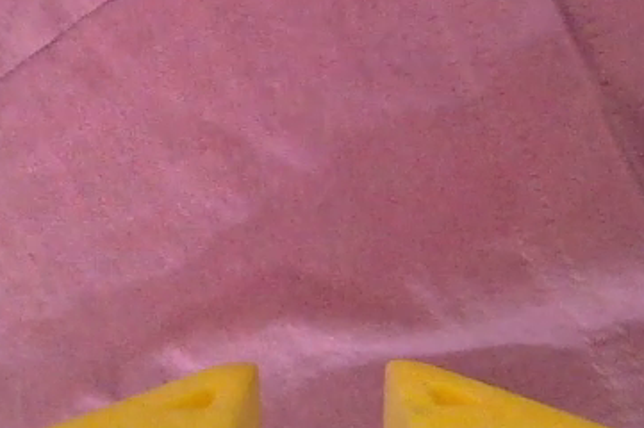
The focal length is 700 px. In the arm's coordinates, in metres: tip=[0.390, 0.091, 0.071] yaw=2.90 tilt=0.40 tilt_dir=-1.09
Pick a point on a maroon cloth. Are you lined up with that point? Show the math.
Maroon cloth: at (282, 70)
Spot straight below the gripper: (390, 262)
Gap right in the picture ≈ -0.023 m
Gap up in the picture ≈ 0.039 m
Picture right, in the arm's axes = (cos(yaw), sin(yaw)) = (cos(2.90), sin(2.90)) = (-0.971, 0.239)
Picture up, in the arm's axes = (-sin(yaw), cos(yaw)) = (-0.239, -0.971)
Move = gap right × picture right + gap up × picture up = -0.023 × (-0.971, 0.239) + 0.039 × (-0.239, -0.971) = (0.013, -0.043) m
Goal = tip + move = (0.390, 0.091) + (0.013, -0.043) = (0.403, 0.048) m
Distance to move = √(0.013² + (-0.043)²) = 0.045 m
Lined up (within 0.02 m)? 0.045 ≥ 0.02, so no
